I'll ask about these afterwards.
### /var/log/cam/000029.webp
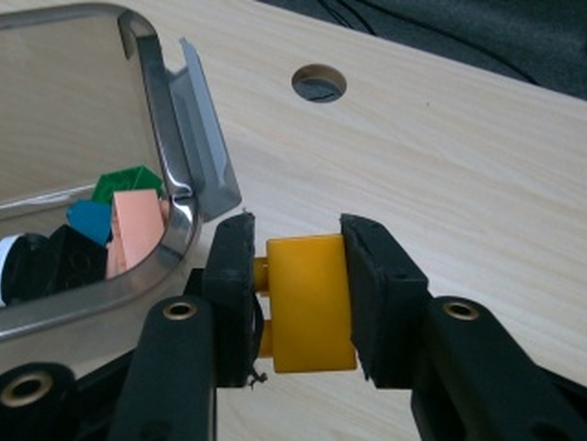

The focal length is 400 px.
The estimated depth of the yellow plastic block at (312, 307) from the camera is 9 cm.
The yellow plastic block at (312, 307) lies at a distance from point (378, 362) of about 2 cm.
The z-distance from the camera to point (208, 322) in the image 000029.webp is 7 cm.
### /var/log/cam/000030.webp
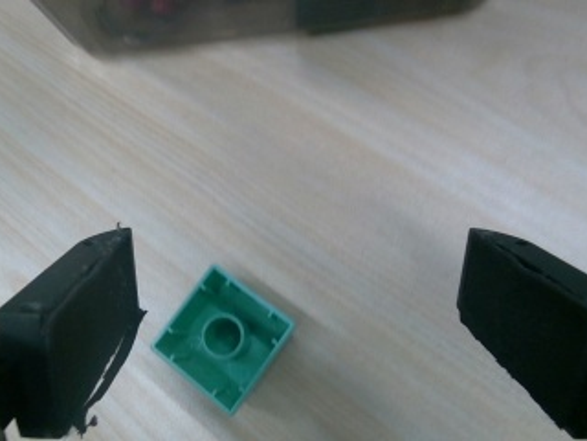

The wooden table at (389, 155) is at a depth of 16 cm.
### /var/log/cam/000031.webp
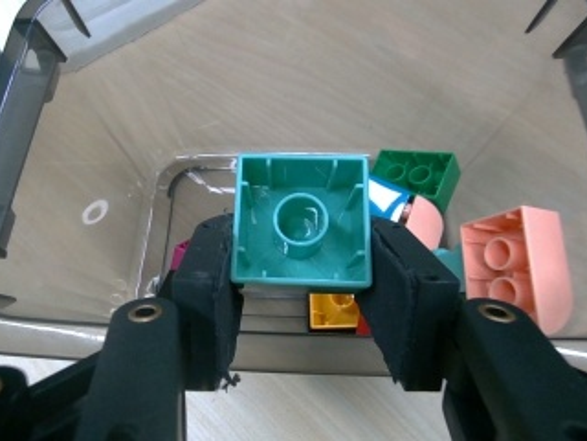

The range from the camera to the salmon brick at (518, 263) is 16 cm.
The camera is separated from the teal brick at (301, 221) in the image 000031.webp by 10 cm.
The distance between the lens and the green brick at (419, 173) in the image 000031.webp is 24 cm.
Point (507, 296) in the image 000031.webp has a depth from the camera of 16 cm.
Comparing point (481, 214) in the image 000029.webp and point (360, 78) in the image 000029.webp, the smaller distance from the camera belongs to point (481, 214) in the image 000029.webp.
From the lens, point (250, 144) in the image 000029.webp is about 32 cm away.
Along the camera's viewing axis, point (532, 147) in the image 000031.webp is 19 cm out.
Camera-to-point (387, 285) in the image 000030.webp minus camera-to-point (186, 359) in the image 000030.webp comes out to 2 cm.
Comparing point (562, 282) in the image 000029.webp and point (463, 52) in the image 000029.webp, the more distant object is point (463, 52) in the image 000029.webp.
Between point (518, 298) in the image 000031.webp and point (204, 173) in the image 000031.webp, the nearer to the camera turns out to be point (518, 298) in the image 000031.webp.
